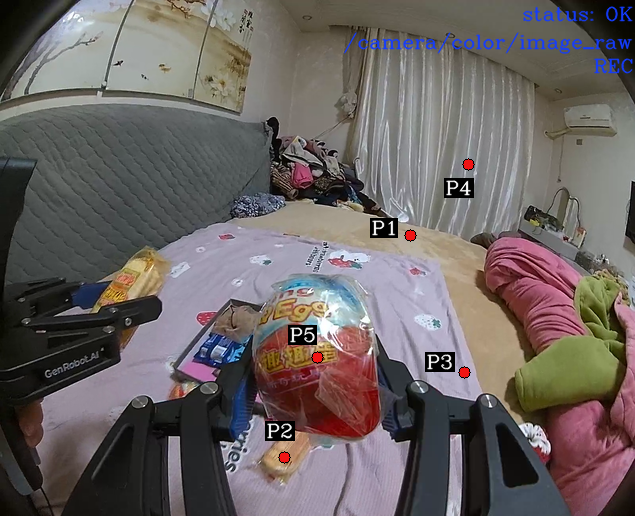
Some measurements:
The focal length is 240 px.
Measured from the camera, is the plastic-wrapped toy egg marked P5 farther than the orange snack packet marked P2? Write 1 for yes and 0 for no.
0
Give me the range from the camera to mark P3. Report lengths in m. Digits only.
0.422
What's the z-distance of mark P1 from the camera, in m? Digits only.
1.303
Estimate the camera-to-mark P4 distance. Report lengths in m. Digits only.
2.101
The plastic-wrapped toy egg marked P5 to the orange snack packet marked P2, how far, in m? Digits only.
0.270
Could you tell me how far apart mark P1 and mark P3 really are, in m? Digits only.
1.011
